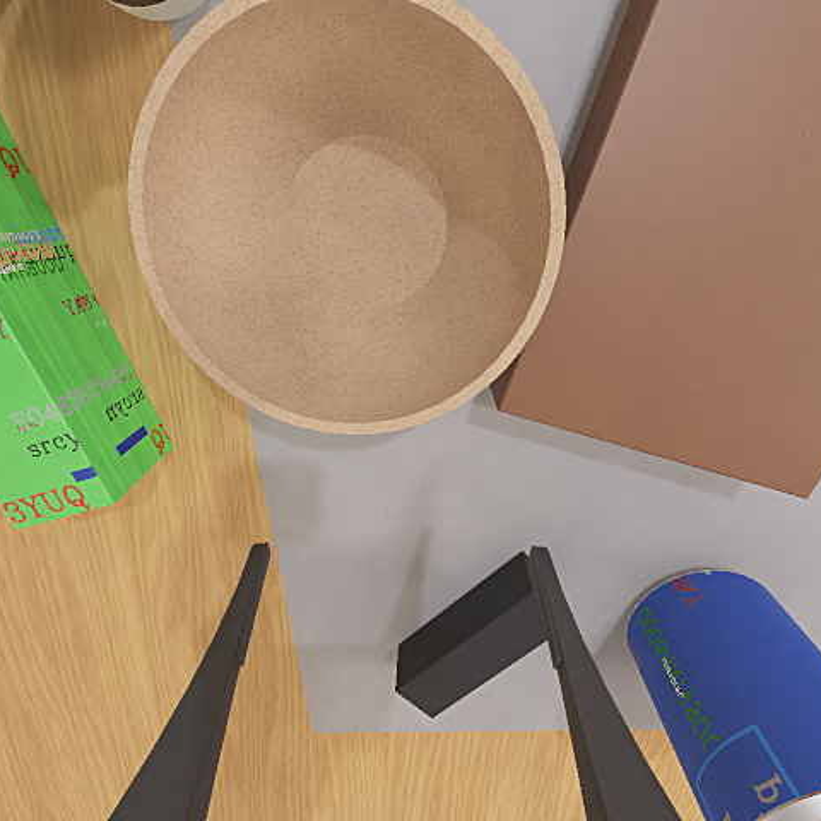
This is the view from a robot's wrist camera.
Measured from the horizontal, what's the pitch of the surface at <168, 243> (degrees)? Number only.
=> 77
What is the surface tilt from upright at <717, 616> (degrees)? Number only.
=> 0
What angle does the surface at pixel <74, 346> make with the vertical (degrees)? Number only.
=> 0
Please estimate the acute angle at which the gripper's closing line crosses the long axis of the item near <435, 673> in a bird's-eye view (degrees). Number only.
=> 47
